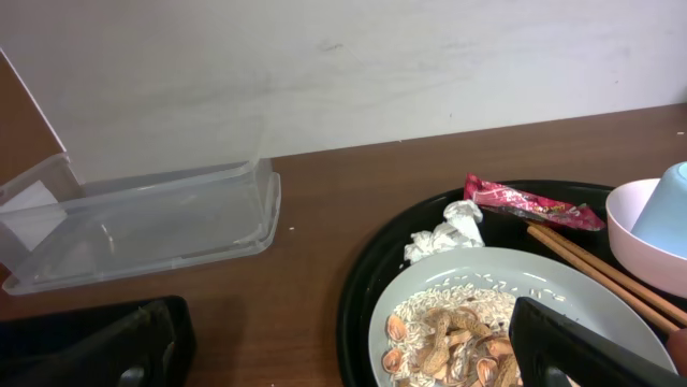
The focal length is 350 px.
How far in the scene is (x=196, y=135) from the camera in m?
0.624

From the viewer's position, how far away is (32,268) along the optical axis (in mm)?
423

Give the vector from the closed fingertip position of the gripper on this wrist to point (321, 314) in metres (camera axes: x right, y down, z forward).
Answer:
(-0.020, 0.074, 0.217)

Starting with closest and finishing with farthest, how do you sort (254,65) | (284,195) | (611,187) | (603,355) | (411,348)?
(603,355) → (411,348) → (611,187) → (284,195) → (254,65)

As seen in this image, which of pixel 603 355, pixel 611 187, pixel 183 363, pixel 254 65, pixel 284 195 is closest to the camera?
pixel 603 355

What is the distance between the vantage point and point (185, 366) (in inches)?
11.23

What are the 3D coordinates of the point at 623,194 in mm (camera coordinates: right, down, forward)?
(252, 0, 313)

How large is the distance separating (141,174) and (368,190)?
0.462 meters

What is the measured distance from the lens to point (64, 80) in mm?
576

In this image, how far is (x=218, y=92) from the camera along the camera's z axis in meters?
0.582

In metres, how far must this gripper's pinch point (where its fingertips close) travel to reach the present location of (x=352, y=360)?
0.174

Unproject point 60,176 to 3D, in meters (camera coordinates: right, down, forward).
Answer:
(-0.466, -0.028, 0.565)

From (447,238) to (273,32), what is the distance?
0.403 meters

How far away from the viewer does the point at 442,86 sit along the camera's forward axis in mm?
567

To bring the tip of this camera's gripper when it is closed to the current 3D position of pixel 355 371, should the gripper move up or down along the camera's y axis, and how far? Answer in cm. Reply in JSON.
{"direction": "down", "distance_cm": 8.9}

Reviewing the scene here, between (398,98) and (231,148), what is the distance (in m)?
0.311

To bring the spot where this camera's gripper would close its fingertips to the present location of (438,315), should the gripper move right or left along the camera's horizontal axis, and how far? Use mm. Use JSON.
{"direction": "right", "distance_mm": 71}

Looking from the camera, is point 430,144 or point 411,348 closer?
point 411,348

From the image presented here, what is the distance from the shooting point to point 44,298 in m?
0.389

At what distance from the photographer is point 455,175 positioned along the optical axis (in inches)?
19.11

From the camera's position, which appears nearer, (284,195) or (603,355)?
(603,355)

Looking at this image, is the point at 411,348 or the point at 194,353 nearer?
the point at 411,348

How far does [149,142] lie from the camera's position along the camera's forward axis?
63.2cm

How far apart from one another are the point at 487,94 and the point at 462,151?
0.372ft

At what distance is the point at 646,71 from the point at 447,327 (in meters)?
0.579

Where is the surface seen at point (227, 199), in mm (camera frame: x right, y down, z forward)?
(-151, 7, 446)

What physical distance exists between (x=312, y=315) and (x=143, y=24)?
0.511 m
